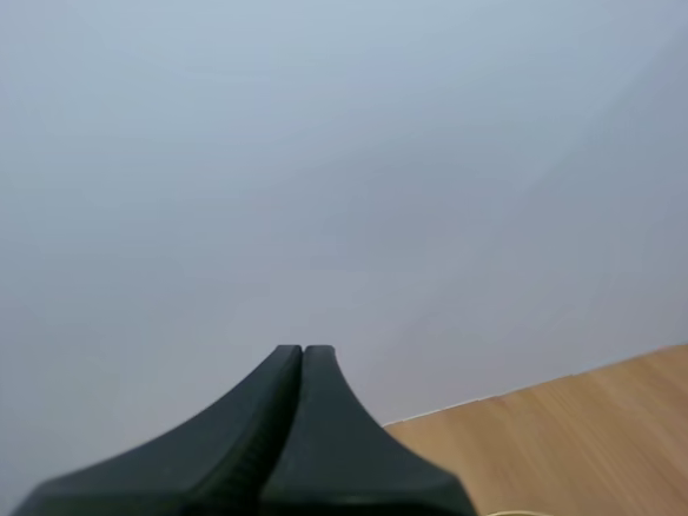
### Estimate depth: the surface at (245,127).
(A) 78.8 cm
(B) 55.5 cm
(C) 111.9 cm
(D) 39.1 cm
(D)

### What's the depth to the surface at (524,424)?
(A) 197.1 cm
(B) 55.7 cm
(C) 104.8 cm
(B)

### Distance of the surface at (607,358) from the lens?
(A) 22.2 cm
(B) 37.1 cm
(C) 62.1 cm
(C)

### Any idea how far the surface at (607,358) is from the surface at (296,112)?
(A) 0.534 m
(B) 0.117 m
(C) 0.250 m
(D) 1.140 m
(A)

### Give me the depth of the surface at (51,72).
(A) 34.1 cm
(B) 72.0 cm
(A)

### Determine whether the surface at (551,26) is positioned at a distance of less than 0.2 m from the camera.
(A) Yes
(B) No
(B)

